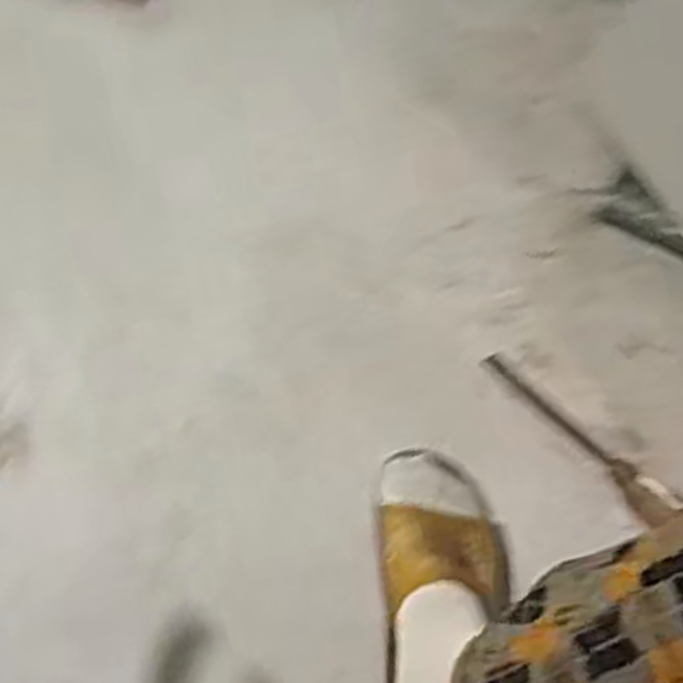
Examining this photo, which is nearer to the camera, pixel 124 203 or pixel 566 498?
pixel 566 498

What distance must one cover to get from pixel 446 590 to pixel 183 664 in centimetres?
20.5

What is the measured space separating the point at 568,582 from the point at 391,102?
0.429 m

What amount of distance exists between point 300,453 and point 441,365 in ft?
0.414

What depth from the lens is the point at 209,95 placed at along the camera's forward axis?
31.95 inches

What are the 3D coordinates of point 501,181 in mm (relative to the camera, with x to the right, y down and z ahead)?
(126, -127, 785)

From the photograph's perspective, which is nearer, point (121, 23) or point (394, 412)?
point (394, 412)

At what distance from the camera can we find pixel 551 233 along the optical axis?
76.9cm

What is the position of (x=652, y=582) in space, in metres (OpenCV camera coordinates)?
(0.135, 0.105, 0.438)

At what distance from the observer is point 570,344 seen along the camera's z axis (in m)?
0.748

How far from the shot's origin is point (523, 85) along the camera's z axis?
79.2cm

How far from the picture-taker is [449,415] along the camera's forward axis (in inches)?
29.10

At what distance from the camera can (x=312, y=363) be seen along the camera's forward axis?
755 millimetres

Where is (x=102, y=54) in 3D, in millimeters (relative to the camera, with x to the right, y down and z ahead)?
(-203, -245, 813)

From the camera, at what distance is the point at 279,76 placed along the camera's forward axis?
81.3 cm

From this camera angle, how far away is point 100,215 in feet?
2.585

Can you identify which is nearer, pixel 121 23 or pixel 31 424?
pixel 31 424

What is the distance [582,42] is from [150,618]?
0.553m

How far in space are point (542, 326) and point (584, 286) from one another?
1.71 inches

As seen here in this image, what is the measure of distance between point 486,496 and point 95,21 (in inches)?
20.00

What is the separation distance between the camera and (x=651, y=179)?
29.01 inches
